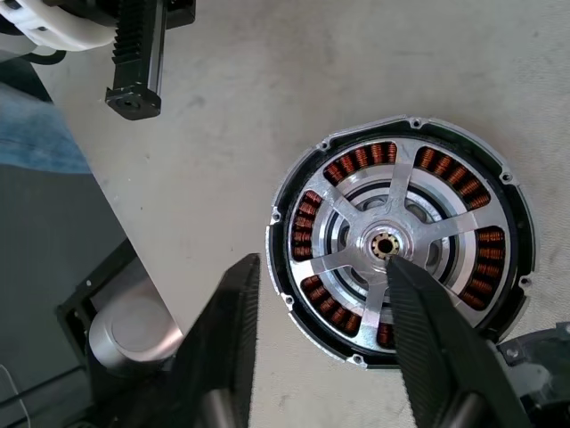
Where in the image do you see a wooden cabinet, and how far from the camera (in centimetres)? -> This photo doesn't show any wooden cabinet.
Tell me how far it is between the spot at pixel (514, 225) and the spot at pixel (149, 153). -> 19.5 centimetres
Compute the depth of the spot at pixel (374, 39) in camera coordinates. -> 16.5 centimetres
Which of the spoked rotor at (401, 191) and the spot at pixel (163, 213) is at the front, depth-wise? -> the spoked rotor at (401, 191)
